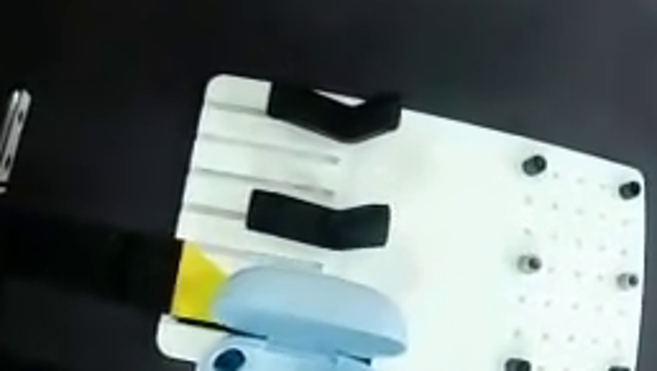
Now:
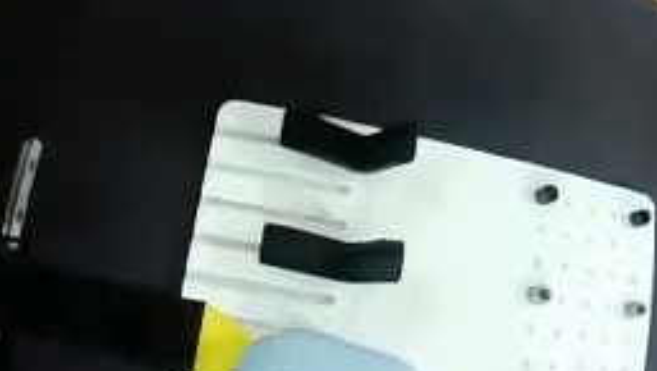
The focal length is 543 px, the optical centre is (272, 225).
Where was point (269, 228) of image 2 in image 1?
[256, 195]
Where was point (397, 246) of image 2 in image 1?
[383, 211]
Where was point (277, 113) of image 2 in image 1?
[264, 87]
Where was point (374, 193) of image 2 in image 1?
[361, 162]
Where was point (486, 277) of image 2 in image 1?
[475, 245]
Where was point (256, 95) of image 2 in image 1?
[244, 70]
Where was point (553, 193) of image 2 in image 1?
[541, 164]
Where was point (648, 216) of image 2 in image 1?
[637, 189]
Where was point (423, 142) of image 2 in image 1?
[408, 113]
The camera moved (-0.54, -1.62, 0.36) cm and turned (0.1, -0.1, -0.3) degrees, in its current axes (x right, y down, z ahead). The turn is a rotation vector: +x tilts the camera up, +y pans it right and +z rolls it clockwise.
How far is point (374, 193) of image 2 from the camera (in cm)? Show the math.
Same point in image 1: (361, 162)
Lens distortion: small
Corrected for the turn = (361, 162) rotated by (-0.1, 0.1, 0.3) degrees = (362, 163)
Shift in y = 163 - 193 = -30 px
Pixels from centre = 163 - 225 = -62 px
Depth = (focal length · move down - pixels from centre · move ahead) / shift = (543 · (-1.62) - (-62) · 0.36) / (-30) = (-879.66 - (-22.32)) / (-30) = -857.34 / (-30) = 28.6 cm
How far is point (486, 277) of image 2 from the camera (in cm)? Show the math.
Same point in image 1: (475, 245)
Lens distortion: too large to triangulate
Depth ≈ 29.0 cm
